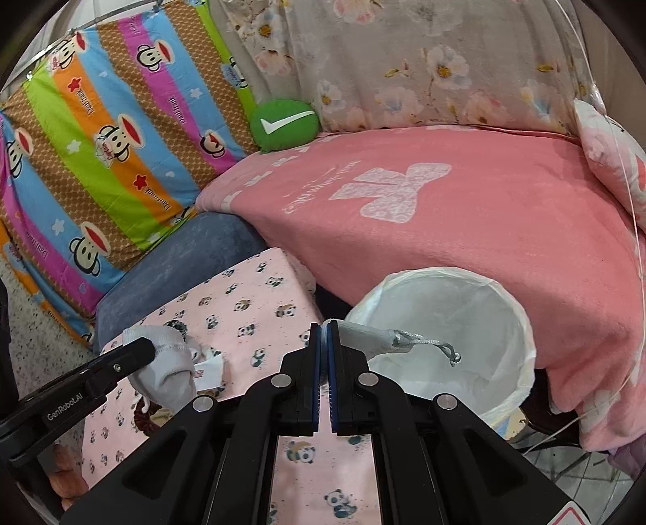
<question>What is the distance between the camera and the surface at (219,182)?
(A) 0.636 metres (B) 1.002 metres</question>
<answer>(B)</answer>
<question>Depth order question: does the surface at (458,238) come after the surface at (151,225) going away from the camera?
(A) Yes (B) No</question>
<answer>(B)</answer>
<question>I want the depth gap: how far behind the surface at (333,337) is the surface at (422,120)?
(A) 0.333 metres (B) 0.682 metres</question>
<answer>(B)</answer>
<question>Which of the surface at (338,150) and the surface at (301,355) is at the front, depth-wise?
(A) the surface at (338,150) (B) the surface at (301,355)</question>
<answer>(B)</answer>
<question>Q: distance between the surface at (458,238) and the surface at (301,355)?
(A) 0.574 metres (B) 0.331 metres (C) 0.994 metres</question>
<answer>(B)</answer>
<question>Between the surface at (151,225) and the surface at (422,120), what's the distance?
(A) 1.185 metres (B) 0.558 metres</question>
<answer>(A)</answer>
